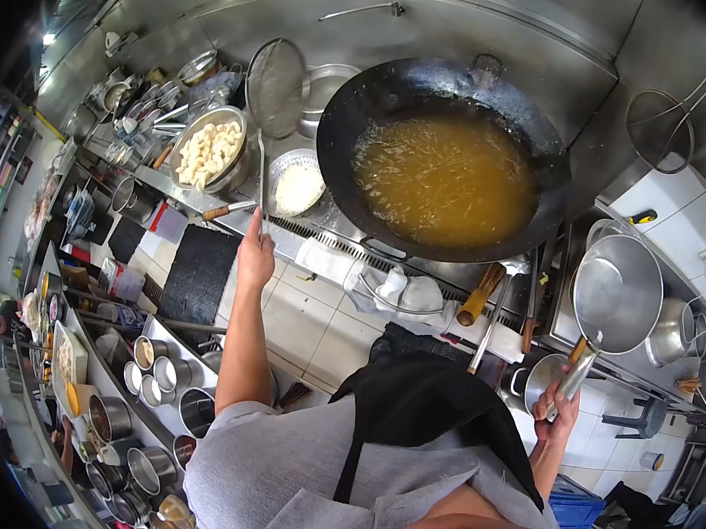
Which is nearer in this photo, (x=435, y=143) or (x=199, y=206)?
(x=435, y=143)

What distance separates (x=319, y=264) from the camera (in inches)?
31.31

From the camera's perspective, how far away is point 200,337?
165.9 cm

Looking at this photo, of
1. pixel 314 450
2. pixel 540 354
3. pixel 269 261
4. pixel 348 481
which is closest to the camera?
pixel 348 481

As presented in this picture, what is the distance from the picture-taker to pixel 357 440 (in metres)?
0.203

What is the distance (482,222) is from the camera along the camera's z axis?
0.607m

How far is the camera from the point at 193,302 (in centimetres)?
173.6

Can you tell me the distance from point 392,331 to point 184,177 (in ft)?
4.212

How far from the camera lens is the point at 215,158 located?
0.824 metres

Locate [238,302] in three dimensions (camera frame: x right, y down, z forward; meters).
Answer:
(-0.184, 0.060, 0.406)

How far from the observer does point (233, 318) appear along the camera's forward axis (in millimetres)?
400

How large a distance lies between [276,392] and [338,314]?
56.6 cm

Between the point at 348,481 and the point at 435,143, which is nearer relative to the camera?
the point at 348,481

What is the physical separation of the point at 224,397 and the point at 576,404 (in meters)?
0.585

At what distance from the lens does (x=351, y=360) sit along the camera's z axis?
4.749ft

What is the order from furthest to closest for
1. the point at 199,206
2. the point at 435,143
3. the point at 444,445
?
1. the point at 199,206
2. the point at 435,143
3. the point at 444,445

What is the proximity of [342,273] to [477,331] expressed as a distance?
417 millimetres

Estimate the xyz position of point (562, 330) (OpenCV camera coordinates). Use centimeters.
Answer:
(60.5, 19.4, 59.7)

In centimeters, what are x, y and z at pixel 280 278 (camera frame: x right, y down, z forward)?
(-45.7, 8.5, 166.3)

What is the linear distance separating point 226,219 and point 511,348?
3.367 feet

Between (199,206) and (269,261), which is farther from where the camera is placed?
(199,206)

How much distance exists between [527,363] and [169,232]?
8.225 feet

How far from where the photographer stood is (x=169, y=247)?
6.344 feet
